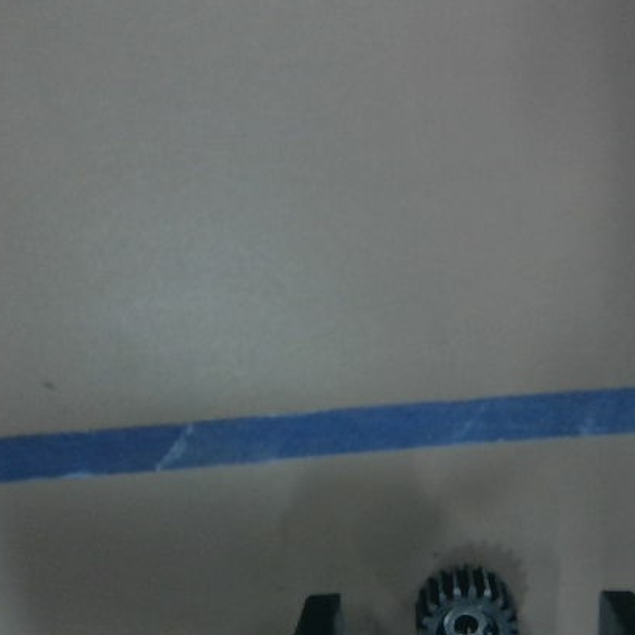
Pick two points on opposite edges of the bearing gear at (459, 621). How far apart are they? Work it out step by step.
Physical size ≈ 2.2 cm
Edges: (417, 627), (516, 613)
Apparent size = √((516 − 417)² + (627 − 613)²) = 100 px
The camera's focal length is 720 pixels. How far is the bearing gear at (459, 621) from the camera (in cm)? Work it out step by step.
Distance from the camera = focal length × physical size ÷ apparent size = 720 × 2.2 ÷ 100 = 15.8 cm
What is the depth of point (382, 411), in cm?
15.4
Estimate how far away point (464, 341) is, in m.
0.151
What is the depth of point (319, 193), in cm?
14.5
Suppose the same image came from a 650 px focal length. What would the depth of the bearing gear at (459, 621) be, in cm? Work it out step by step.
Distance from the camera = focal length × physical size ÷ apparent size = 650 × 2.2 ÷ 100 = 14.3 cm
